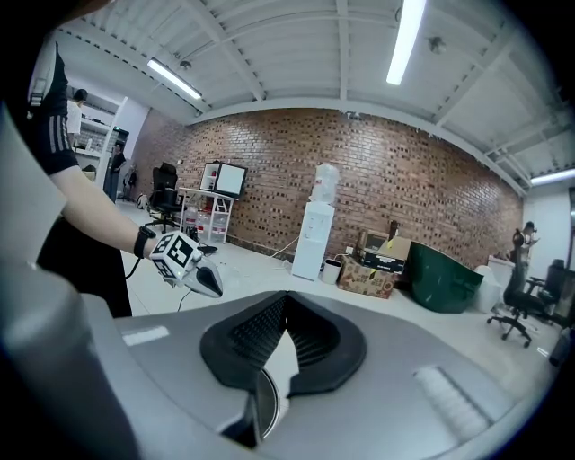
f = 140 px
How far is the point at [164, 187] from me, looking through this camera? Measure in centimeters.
169.9 centimeters
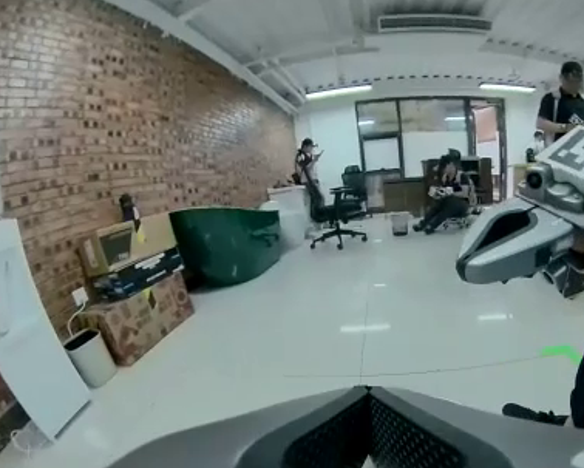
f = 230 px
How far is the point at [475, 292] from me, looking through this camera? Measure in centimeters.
101.9 centimeters
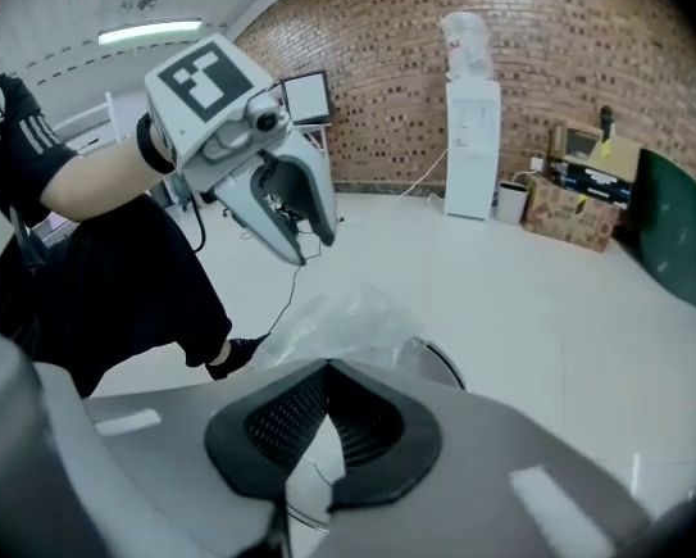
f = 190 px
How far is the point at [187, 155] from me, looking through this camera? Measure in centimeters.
8.9 centimeters
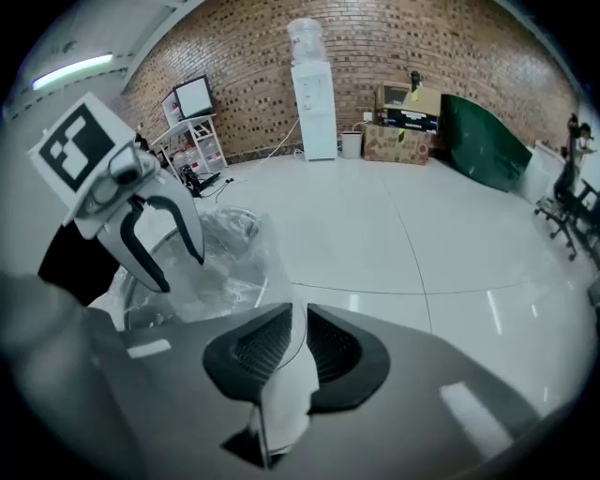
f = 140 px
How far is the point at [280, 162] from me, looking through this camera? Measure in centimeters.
142.8 centimeters
